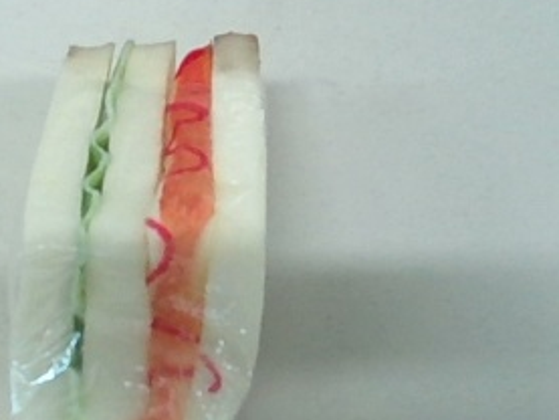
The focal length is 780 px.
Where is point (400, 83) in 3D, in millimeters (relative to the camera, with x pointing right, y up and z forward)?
(35, 38, 242)

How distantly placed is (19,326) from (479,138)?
16.5cm

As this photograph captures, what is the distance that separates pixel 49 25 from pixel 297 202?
9.0cm

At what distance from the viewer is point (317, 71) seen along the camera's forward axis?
0.237 m

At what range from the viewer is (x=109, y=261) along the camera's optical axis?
0.129m

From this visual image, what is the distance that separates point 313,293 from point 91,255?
0.123 meters

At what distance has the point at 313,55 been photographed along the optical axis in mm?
237

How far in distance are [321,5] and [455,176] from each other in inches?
2.60

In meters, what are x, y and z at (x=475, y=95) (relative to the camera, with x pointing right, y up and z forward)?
(0.058, 0.034, 0.247)

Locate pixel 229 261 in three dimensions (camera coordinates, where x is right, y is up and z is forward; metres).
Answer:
(-0.009, -0.009, 0.133)

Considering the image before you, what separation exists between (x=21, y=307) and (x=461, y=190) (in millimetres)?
158

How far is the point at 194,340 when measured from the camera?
0.129 metres

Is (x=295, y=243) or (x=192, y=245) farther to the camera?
(x=295, y=243)

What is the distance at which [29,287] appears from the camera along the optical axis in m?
0.128

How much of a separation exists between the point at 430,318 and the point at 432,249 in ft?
0.071

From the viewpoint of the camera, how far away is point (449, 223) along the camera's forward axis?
24.9cm

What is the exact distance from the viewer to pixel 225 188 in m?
0.139

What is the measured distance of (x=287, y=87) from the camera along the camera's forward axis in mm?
236

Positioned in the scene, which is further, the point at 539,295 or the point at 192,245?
the point at 539,295

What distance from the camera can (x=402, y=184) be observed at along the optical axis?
0.245 metres
